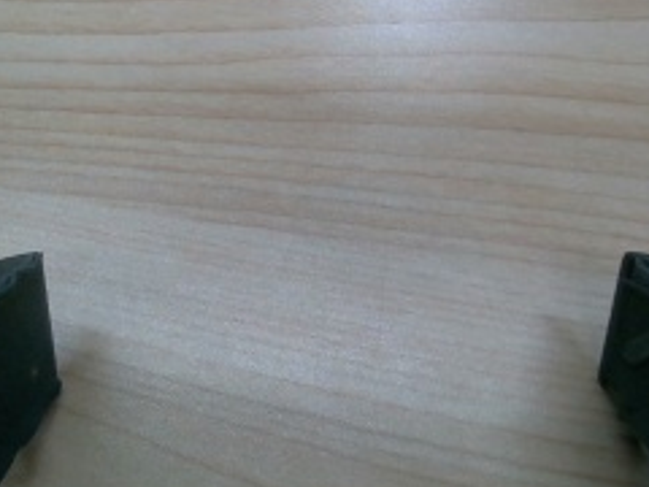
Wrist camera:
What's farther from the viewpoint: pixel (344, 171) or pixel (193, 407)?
That's pixel (344, 171).
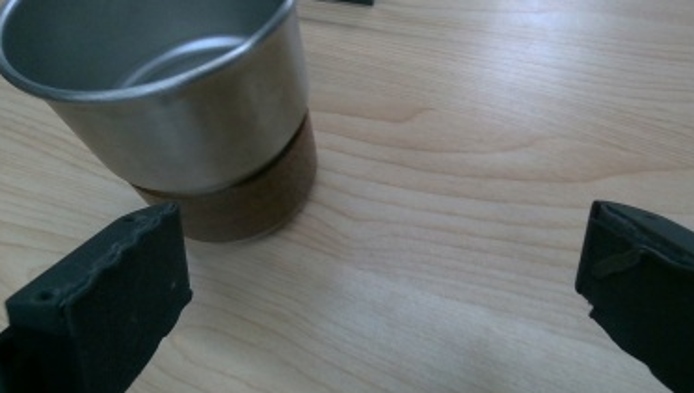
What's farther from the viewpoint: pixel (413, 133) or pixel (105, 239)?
That's pixel (413, 133).
